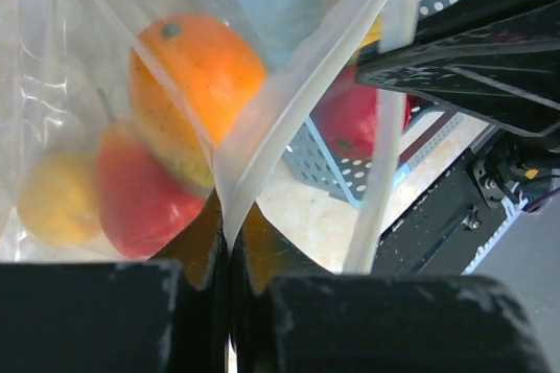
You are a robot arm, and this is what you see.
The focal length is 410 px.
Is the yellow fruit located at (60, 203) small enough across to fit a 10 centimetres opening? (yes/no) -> Yes.
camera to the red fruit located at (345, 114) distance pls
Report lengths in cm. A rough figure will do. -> 33
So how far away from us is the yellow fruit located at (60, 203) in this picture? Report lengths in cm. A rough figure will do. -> 29
